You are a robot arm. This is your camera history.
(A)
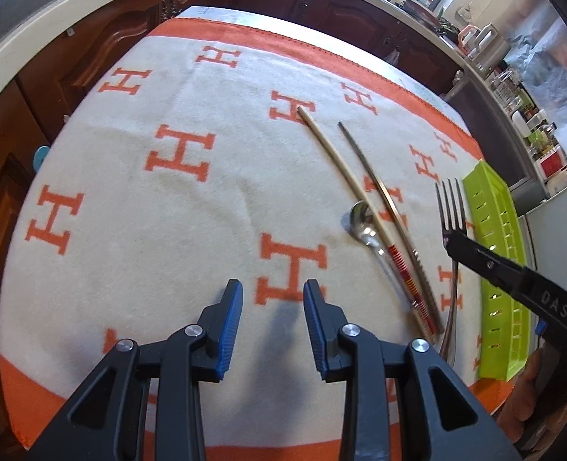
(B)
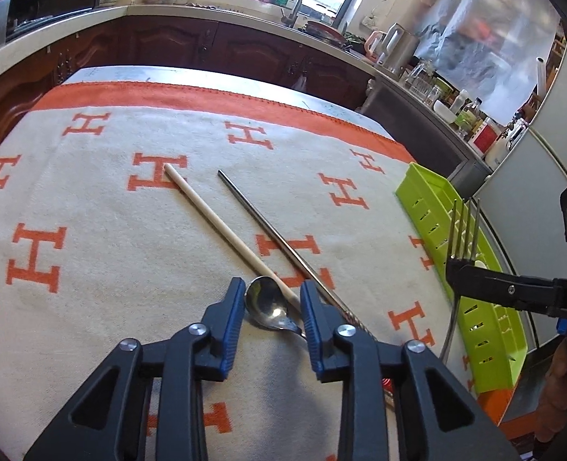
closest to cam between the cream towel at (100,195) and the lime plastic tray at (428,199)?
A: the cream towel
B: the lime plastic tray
A
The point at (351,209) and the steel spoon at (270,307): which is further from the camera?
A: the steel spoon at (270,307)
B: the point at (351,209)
B
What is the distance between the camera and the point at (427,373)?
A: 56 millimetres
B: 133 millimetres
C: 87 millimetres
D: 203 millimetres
A
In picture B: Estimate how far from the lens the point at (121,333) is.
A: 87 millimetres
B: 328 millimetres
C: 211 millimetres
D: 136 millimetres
A
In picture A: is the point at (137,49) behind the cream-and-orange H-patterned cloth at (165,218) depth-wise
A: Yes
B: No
A
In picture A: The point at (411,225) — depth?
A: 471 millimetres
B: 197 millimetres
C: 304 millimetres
B
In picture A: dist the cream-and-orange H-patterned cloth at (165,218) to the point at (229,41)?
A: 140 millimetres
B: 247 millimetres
B
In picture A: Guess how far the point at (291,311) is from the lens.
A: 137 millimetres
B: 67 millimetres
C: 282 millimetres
A
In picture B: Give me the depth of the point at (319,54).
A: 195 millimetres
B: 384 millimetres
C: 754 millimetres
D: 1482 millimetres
C
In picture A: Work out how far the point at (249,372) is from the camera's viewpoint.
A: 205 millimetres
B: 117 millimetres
B
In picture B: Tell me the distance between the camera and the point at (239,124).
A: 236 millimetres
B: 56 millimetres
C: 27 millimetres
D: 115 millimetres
A
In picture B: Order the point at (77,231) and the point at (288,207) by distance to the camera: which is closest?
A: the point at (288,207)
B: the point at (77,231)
B
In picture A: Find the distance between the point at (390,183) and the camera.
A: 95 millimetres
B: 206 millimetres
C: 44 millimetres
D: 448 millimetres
B
